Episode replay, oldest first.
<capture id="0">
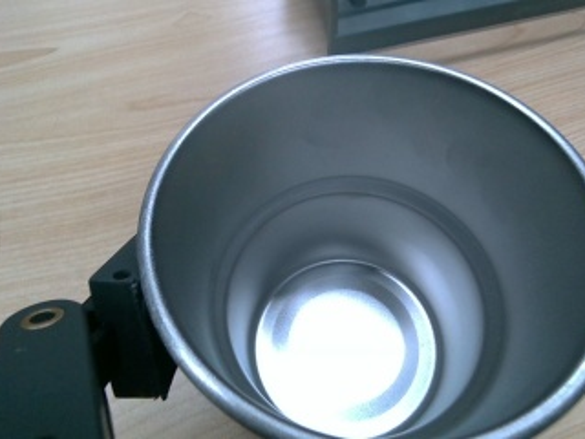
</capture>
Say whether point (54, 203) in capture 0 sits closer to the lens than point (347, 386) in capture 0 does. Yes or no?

no

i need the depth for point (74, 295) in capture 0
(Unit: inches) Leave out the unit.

6.1

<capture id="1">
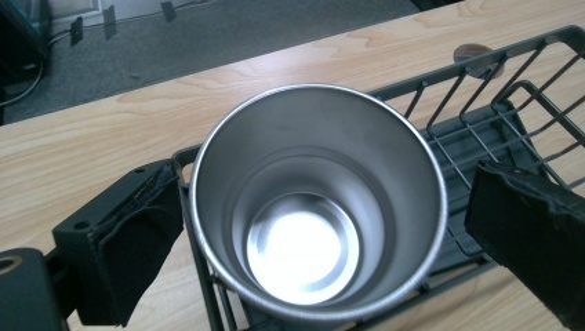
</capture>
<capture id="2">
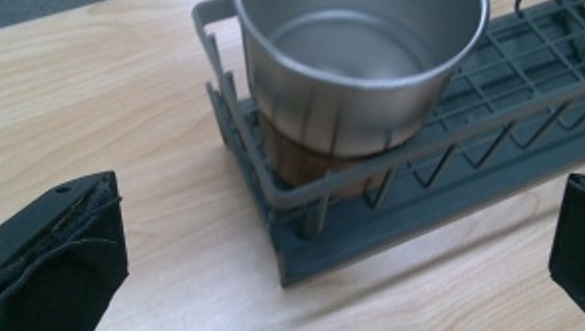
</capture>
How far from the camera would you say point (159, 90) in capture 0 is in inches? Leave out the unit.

8.0

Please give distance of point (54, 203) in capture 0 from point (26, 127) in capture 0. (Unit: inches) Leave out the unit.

2.0

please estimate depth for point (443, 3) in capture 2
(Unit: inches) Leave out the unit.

6.1

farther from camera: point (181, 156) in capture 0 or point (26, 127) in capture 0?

point (26, 127) in capture 0

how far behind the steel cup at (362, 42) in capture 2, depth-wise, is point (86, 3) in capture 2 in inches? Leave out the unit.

42.2

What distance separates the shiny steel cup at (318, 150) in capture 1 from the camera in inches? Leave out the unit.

4.9

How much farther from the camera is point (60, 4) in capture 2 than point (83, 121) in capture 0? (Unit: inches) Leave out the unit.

41.3

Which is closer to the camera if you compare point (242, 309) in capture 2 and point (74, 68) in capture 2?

point (242, 309) in capture 2

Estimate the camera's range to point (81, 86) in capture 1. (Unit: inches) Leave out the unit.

44.1

